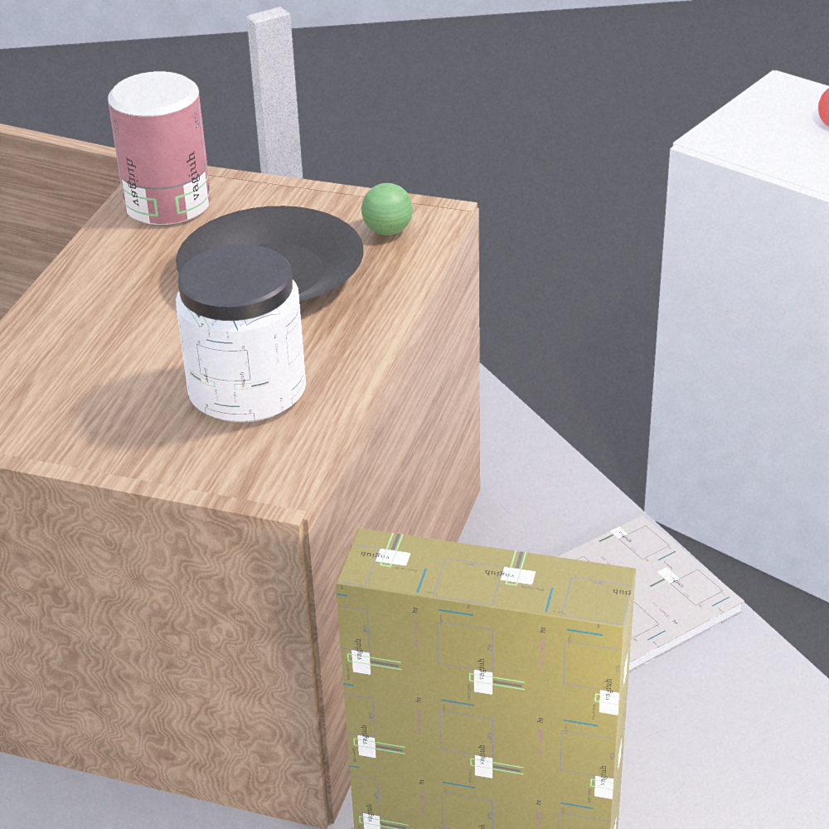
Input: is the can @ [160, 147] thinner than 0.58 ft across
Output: Yes
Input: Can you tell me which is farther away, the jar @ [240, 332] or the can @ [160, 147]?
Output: Probably the can.
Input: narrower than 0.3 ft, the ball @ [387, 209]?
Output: Yes
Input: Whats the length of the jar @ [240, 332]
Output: I'd guess 0.4 ft.
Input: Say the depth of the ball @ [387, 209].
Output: Looks like 4.6 ft.
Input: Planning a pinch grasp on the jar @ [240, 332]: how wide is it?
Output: 0.3 ft, roughly.
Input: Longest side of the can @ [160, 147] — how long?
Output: I'd put the can @ [160, 147] at 0.4 ft.
